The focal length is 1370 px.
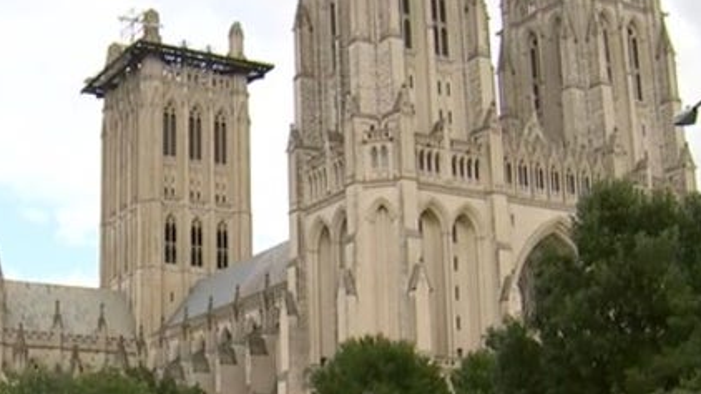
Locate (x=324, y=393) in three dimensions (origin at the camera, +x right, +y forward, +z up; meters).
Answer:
(-1.12, 58.90, -8.43)

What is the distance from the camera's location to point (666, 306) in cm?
3839

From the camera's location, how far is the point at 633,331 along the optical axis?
1549 inches

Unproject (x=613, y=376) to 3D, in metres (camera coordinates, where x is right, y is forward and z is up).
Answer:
(7.21, 38.62, -4.96)

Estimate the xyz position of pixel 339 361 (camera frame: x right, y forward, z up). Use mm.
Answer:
(-490, 60025, -7198)

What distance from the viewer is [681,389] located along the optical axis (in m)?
33.3

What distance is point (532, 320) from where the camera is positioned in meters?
42.1

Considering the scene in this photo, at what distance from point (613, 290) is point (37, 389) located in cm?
2851

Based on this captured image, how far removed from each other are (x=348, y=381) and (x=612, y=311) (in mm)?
21074

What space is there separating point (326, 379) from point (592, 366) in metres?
22.1

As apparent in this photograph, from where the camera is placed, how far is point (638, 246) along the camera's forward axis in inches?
1524

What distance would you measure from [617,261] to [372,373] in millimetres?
21706

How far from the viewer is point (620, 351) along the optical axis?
128 ft

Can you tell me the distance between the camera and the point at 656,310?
38938mm

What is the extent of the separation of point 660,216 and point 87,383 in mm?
26914

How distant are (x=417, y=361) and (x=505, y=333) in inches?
749

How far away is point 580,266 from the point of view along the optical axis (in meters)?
40.9

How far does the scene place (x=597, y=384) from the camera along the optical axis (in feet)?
128
